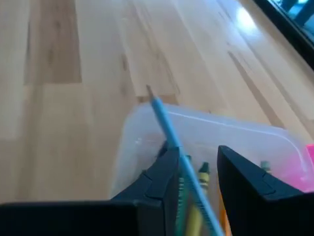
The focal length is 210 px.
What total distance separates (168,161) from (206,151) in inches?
3.66

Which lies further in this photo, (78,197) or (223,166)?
(78,197)

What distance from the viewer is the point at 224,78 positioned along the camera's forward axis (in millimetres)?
240

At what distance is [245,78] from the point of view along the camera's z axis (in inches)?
9.78

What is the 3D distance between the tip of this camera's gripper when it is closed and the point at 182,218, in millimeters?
48

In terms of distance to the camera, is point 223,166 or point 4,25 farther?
point 4,25

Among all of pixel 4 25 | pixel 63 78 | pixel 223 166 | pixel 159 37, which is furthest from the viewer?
pixel 159 37

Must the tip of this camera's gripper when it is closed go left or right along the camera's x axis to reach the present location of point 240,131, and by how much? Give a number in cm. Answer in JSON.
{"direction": "right", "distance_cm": 4.1}

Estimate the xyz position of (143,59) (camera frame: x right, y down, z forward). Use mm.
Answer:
(-13, -61, 228)

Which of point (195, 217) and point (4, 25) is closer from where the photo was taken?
point (195, 217)

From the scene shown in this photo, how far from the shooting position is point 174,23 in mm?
283

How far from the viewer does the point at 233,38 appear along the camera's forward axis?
0.30 meters

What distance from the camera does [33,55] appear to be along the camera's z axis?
0.20 metres

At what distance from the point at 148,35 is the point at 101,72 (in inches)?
3.36

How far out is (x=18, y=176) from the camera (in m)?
0.14

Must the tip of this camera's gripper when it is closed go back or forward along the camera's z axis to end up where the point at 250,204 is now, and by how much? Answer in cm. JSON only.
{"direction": "back", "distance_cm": 4.4}

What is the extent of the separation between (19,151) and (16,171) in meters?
0.01

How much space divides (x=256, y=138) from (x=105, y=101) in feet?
0.42

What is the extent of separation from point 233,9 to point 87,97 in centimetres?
30.5

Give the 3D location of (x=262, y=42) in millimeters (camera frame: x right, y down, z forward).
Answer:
(162, -116, 311)

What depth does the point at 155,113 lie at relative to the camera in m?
0.14

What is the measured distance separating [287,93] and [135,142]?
203mm

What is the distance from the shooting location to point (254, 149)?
6.56 inches

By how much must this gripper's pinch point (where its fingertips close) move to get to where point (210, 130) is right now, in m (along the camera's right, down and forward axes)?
(0.019, -0.010, 0.050)

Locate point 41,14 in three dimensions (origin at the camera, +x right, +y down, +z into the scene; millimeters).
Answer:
(-120, -109, 235)

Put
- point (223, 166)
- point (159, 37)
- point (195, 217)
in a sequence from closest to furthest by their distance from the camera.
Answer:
1. point (223, 166)
2. point (195, 217)
3. point (159, 37)

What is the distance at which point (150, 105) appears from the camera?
0.15 metres
